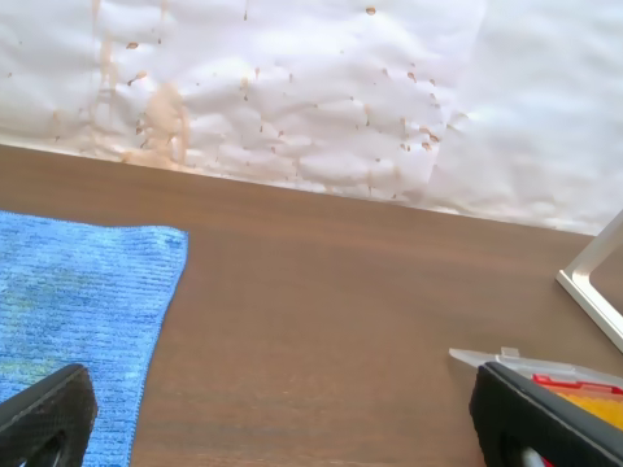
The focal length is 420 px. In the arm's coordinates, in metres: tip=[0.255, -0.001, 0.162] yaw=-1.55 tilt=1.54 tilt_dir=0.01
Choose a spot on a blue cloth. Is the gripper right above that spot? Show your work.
Blue cloth: at (12, 293)
Spot straight below the gripper: below the picture
Gap right in the picture ≈ -0.198 m
Gap up in the picture ≈ 0.194 m
Picture right, in the arm's axes = (cos(yaw), sin(yaw)) = (cos(-1.55), sin(-1.55)) = (0.021, -1.000)
Picture up, in the arm's axes = (-sin(yaw), cos(yaw)) = (1.000, 0.021)
Move = gap right × picture right + gap up × picture up = -0.198 × (0.021, -1.000) + 0.194 × (1.000, 0.021) = (0.190, 0.202) m
Goal = tip + move = (0.255, -0.001) + (0.190, 0.202) = (0.445, 0.201) m
Distance to move = √(0.190² + 0.202²) = 0.277 m
Lined up (within 0.02 m)? 0.277 ≥ 0.02, so no
